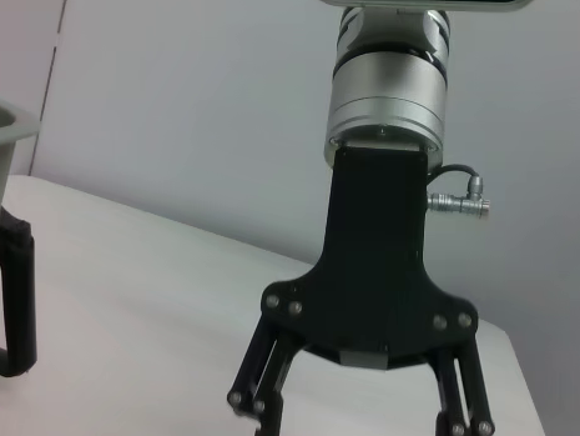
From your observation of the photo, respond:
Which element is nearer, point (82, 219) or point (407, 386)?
point (407, 386)

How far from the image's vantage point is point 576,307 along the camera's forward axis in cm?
85.7

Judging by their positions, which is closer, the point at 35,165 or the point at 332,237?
the point at 332,237

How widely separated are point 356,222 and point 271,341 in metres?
0.07

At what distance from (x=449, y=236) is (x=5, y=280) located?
1.782ft

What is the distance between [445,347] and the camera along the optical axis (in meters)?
0.34

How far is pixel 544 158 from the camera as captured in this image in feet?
2.71

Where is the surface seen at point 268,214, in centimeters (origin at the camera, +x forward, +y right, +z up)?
(87.4, -2.4, 0.4)

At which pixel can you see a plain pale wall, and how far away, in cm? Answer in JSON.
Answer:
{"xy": [195, 54], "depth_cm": 84.4}

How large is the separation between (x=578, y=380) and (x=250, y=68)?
1.683 feet

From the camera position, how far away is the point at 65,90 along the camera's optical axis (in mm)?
871

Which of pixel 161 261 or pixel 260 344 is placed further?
pixel 161 261

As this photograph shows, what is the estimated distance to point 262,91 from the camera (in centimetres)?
84.4

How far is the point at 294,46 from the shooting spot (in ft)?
2.72

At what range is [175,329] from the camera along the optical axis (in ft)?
2.01

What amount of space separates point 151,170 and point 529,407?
0.48m

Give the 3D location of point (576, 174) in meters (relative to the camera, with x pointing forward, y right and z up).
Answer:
(0.825, 0.311, 0.048)

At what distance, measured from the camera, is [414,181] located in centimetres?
35.2
